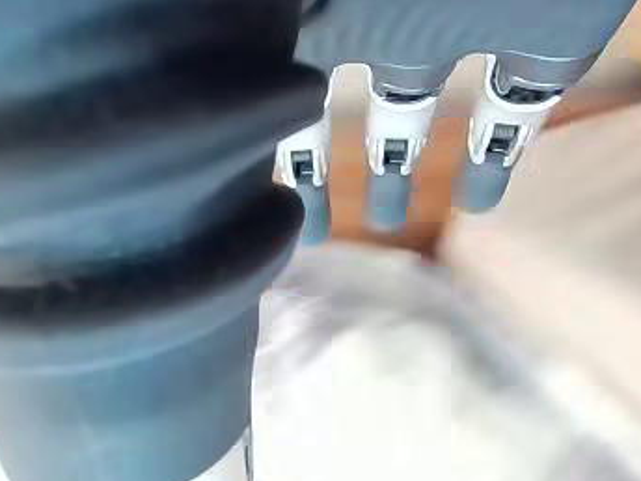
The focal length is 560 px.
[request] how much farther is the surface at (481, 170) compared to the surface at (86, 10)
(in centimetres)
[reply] Close to 12.9 centimeters.
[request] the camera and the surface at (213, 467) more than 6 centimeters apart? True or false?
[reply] true
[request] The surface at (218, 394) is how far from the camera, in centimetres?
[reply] About 7.4 centimeters.
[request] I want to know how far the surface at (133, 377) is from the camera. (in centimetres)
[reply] It's 6.4 centimeters away.
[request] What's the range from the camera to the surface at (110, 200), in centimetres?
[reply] Its depth is about 5.0 centimeters.
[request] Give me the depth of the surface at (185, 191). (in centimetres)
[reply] It's 5.4 centimeters away.
